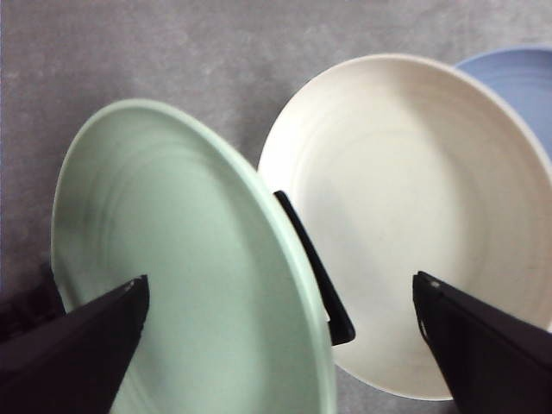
How far ahead of the fingertips, in the direction they point, is the blue plate at x=516, y=72? Report lengths in centimeters.
21.5
In the wrist image, what vertical offset does the blue plate at x=516, y=72 have from the end effector's pointing axis? Report lengths in centimeters. Use signs: + is down.
-6.3
How far does the arm still need to advance before the fingertips are even with the green plate at x=158, y=200? Report lengths in centimeters.
5.8
The white plate at x=407, y=167: offset from the fingertips, in the hand frame? Report lengths in centimeters. Positive means left and down and forward.
-7.4, -1.2, +11.2
